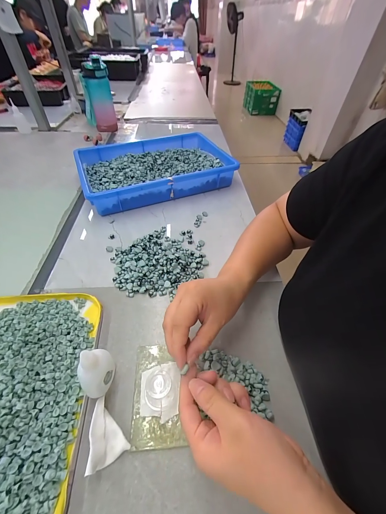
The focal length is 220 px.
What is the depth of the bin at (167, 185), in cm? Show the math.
Endpoints: (83, 195), (236, 160)
Real span ≈ 40.7 cm
Apparent span = √((236 − 83)² + (195 − 160)²) = 157 px
Distance = focal length × real span ÷ apparent span = 220 × 40.7 ÷ 157 = 57.0 cm
